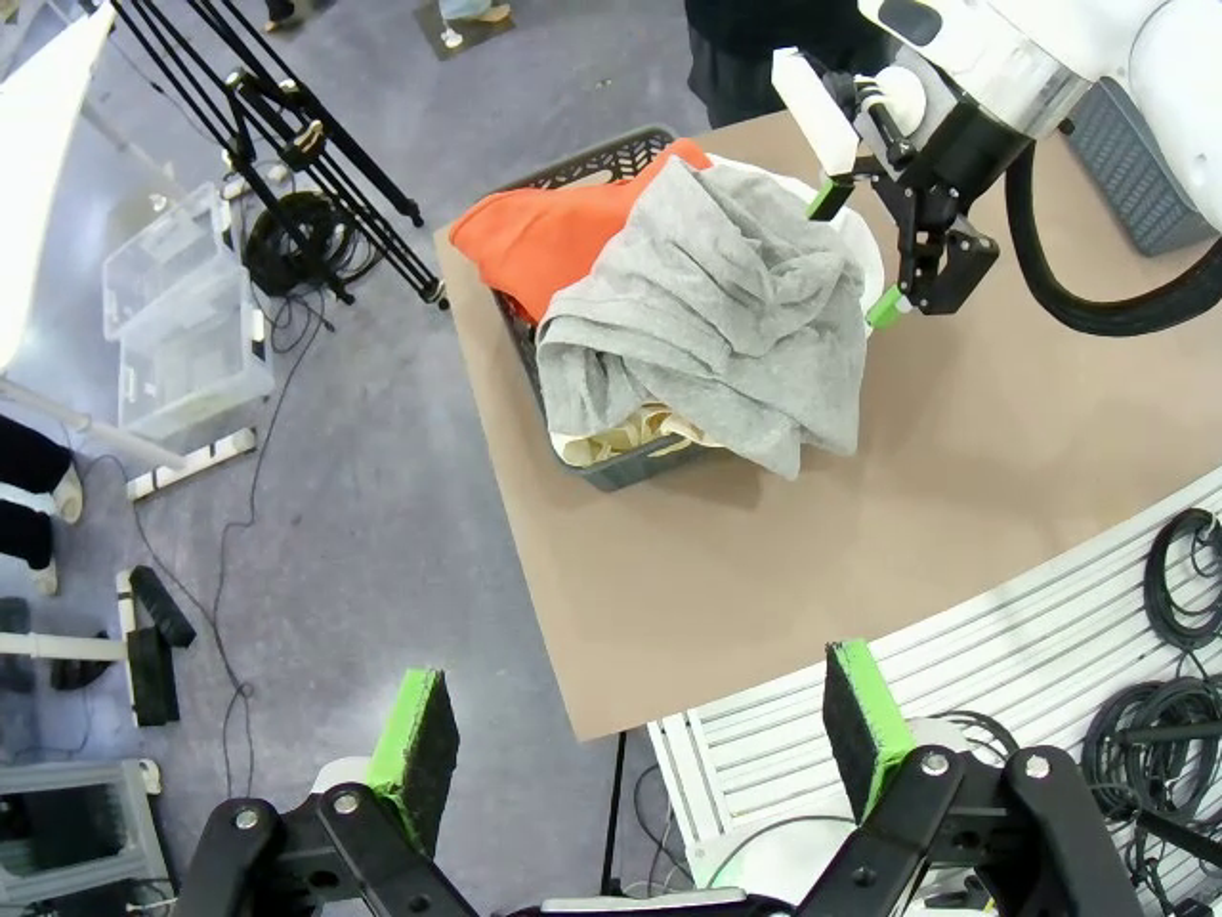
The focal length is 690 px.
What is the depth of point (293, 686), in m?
1.573
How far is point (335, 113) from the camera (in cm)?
203.8
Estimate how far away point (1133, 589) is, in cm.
68.6
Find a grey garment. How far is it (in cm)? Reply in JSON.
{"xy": [718, 316], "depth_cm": 47.5}
